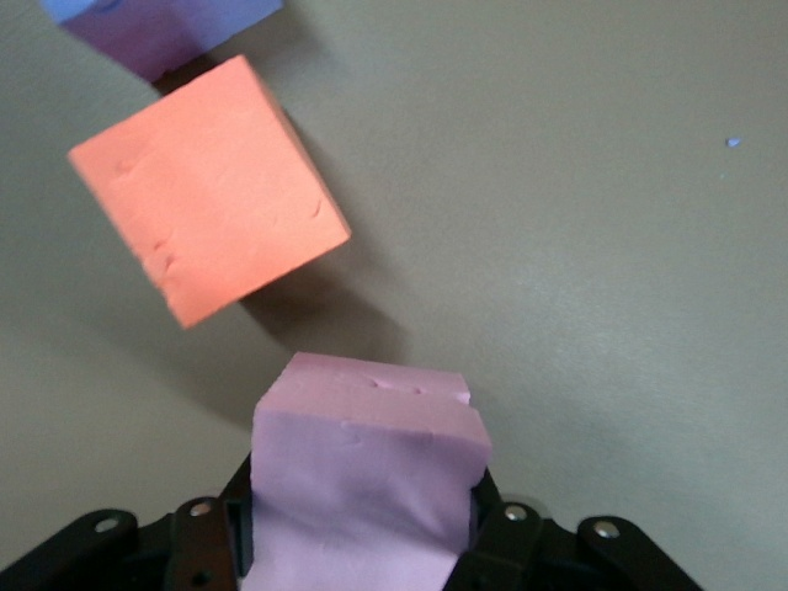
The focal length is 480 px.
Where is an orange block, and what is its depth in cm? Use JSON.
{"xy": [206, 181], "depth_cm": 14.2}
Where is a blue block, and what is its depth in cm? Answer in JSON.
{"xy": [152, 36], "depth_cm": 16.0}
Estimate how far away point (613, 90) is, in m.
0.20
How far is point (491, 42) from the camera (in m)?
0.20
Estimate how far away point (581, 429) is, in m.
0.23
